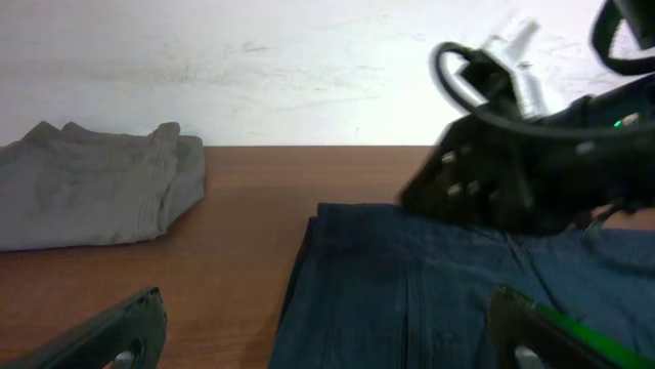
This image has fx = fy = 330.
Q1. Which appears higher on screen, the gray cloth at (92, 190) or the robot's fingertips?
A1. the gray cloth at (92, 190)

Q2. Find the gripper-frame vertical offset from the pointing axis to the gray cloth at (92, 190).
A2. down: 11.6cm

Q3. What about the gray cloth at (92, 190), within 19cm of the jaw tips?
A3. no

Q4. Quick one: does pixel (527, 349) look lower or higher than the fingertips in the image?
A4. lower

